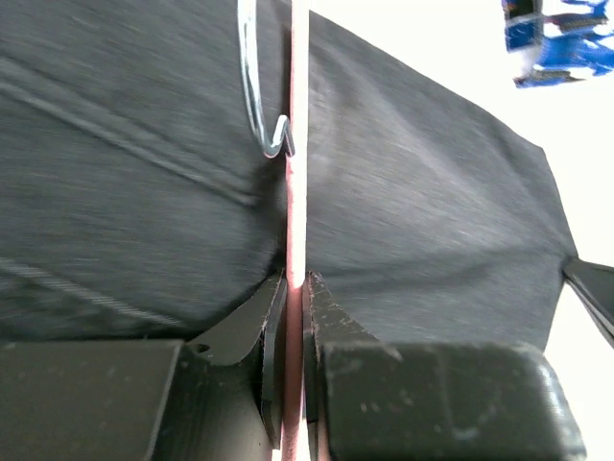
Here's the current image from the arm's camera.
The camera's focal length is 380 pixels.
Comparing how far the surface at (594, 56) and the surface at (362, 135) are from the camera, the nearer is the surface at (362, 135).
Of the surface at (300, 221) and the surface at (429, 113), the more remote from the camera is the surface at (429, 113).
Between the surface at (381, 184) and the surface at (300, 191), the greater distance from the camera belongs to the surface at (381, 184).
